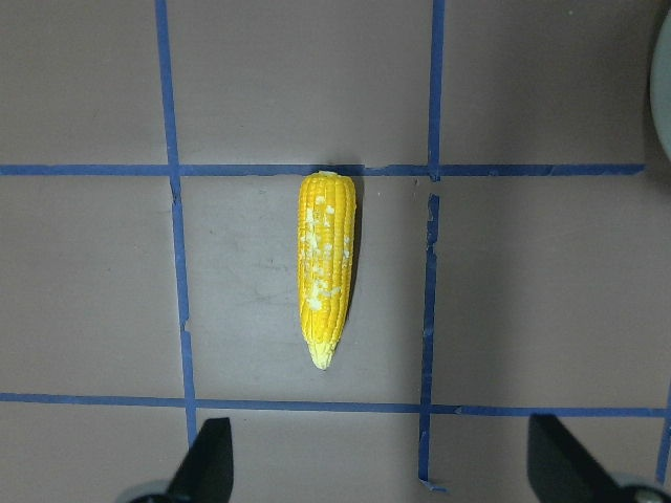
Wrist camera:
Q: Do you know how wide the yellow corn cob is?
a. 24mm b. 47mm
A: b
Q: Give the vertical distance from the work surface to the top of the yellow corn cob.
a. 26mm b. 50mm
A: b
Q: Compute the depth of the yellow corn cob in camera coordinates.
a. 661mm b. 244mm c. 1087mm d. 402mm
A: d
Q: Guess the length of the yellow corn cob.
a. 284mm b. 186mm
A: b
